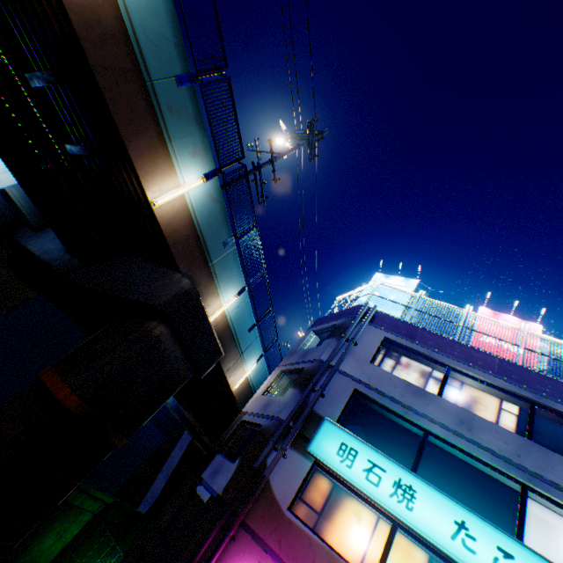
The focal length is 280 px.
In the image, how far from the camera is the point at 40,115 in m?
7.82

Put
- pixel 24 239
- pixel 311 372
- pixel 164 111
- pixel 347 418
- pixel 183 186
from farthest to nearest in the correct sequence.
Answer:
pixel 24 239, pixel 311 372, pixel 347 418, pixel 183 186, pixel 164 111

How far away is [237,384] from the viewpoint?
14.7 metres

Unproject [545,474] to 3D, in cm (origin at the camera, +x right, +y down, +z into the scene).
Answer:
(789, 577, 841)

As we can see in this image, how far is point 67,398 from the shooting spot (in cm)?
711

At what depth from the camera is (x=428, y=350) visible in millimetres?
11992

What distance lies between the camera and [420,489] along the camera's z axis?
839 cm

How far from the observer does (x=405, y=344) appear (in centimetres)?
1235

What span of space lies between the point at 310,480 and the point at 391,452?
2.98m

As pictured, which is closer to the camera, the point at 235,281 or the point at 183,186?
the point at 183,186

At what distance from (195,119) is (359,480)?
1193 cm

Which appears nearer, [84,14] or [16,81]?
[84,14]

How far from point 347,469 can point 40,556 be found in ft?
91.0

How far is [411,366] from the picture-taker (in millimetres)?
12203

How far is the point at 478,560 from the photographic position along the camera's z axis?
282 inches

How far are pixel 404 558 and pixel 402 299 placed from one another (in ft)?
36.7

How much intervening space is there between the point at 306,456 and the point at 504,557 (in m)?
5.48

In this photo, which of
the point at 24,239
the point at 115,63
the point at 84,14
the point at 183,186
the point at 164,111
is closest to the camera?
the point at 84,14

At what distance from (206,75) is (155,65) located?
5.26 feet

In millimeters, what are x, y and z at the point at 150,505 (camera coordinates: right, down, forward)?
(-14850, 25450, 32000)

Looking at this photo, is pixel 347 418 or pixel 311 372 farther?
pixel 311 372

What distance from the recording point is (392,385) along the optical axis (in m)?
11.0

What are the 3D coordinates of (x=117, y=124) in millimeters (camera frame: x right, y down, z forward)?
(-3875, -3709, 6648)
